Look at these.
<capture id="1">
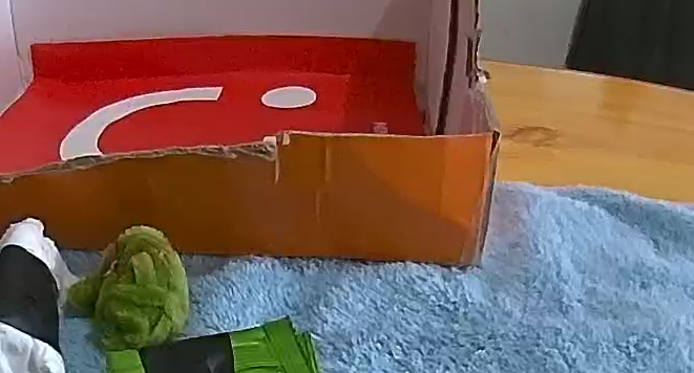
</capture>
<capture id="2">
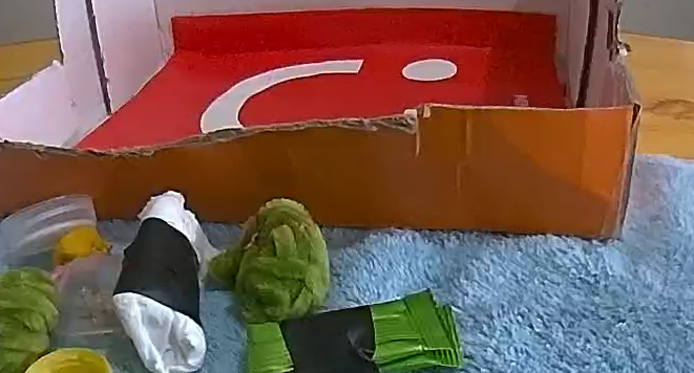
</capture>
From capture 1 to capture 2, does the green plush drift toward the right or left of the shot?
right
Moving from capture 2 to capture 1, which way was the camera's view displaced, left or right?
right
